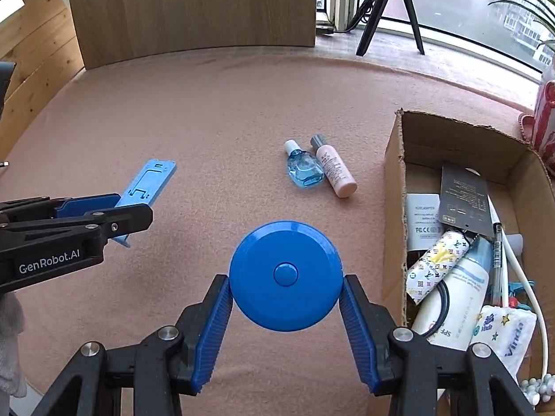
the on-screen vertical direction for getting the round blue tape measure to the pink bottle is up
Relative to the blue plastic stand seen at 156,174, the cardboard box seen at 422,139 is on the right in the image.
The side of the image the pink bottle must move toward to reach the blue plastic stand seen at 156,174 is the left.
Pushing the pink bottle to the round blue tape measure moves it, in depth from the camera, closer
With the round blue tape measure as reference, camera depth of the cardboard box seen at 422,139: farther.
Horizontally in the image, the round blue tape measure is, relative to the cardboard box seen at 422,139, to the left.
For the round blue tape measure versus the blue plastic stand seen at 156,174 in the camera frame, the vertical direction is down.
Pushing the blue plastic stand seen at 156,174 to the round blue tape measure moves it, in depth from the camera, closer
